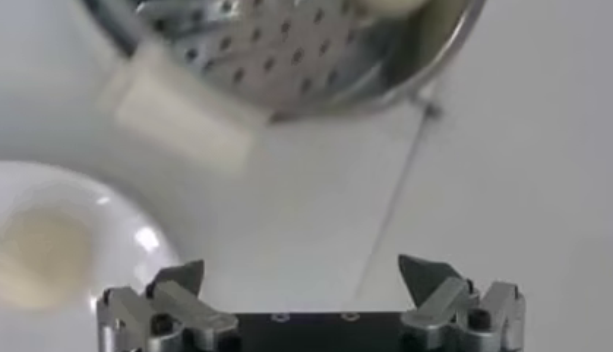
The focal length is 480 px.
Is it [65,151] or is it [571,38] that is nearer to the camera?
[65,151]

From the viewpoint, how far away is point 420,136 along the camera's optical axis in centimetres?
59.7

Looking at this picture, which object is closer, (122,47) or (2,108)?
(122,47)

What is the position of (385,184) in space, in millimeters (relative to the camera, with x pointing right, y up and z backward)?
(93, -10, -581)

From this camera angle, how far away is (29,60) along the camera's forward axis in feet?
1.283

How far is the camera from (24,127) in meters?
0.394

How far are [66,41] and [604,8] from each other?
0.682m

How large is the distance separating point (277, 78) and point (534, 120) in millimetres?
428

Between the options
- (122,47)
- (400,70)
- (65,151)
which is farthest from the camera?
(65,151)

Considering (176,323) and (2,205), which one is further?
(2,205)

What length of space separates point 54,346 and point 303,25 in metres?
0.350

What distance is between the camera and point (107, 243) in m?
0.425

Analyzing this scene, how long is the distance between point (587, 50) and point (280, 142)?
46.0 cm

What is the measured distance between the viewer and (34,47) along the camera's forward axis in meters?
0.392

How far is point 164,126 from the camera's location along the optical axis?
26.2 centimetres

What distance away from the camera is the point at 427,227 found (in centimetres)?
61.2

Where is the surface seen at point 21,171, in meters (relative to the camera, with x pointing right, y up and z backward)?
(-0.229, 0.003, -0.373)

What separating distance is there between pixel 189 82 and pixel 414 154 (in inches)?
15.26

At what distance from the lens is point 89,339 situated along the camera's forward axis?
1.419ft

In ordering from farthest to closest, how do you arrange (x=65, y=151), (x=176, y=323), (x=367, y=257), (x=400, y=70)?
(x=367, y=257), (x=65, y=151), (x=400, y=70), (x=176, y=323)

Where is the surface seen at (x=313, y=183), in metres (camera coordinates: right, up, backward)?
(0.007, -0.008, -0.534)

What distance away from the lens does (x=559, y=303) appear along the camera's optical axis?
71.5 centimetres

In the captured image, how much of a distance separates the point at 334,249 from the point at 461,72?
26.7 centimetres
